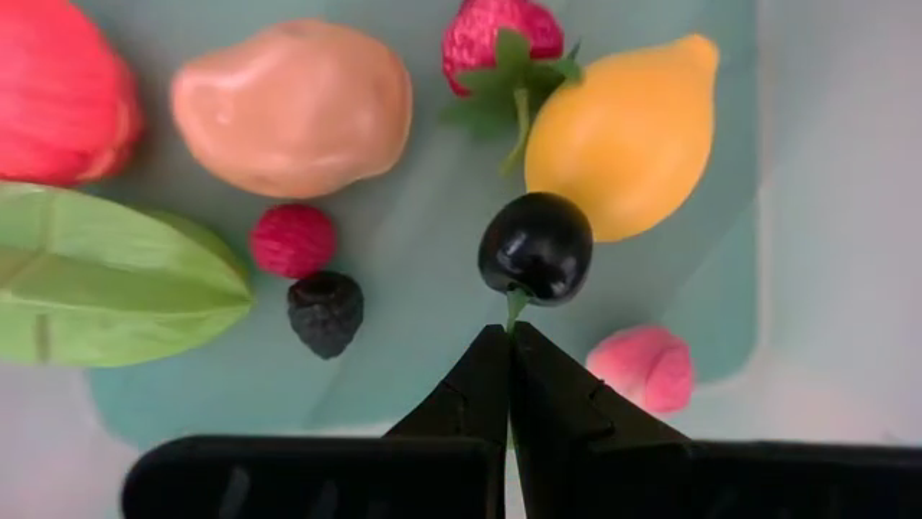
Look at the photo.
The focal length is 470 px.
(1) To bring the strawberry at (496, 41) to the potato, is the motion to the right or to the left in the image?
Solution: left
(2) Quick check: is the dark cherry too wide for fingers that open to 1cm?
Solution: yes
(3) Which way across the photo must the potato be dragged so that it reaches the lemon? Answer right or left.
Solution: right
(4) In terms of the image's left and right, which way does the dark cherry go to reach the potato?
Solution: left
(5) Should the strawberry at (496, 41) go down or up in the frame in order to reach the lemon?
Solution: down
